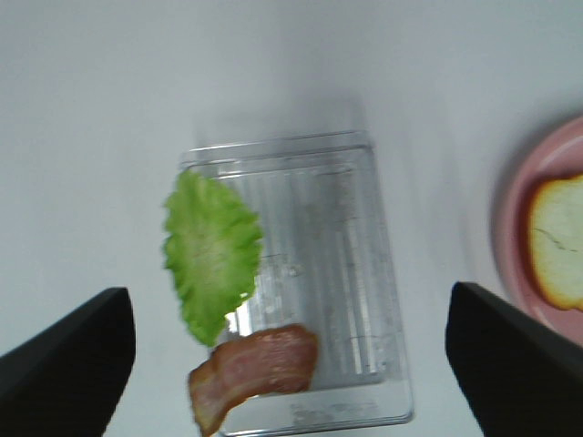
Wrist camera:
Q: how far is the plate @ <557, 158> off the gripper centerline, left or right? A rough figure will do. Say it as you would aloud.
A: Twenty-one centimetres to the right.
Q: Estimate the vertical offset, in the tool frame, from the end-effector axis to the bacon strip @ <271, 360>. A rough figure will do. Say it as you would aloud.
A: Fifteen centimetres down.
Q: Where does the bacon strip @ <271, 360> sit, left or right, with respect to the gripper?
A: Left.
